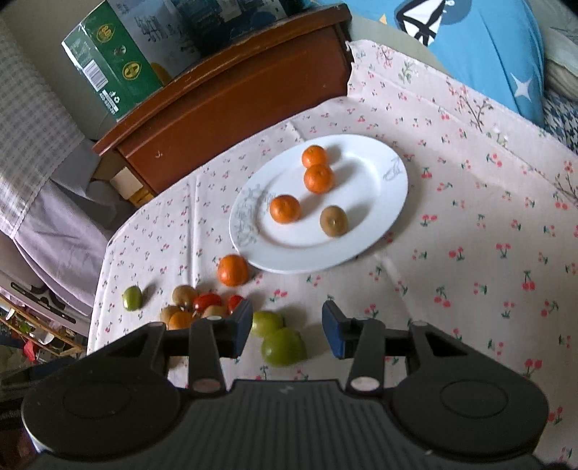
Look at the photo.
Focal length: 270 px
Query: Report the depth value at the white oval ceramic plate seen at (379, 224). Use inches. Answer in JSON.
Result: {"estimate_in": 8.8}
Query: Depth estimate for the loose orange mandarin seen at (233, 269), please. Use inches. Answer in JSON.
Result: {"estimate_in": 10.0}
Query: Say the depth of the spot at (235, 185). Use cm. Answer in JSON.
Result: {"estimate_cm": 38.0}
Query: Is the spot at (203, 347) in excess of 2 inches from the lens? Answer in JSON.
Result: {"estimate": true}
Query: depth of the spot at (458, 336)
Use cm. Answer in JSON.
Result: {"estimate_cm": 15.0}
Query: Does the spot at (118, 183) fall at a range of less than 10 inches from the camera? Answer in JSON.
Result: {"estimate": false}
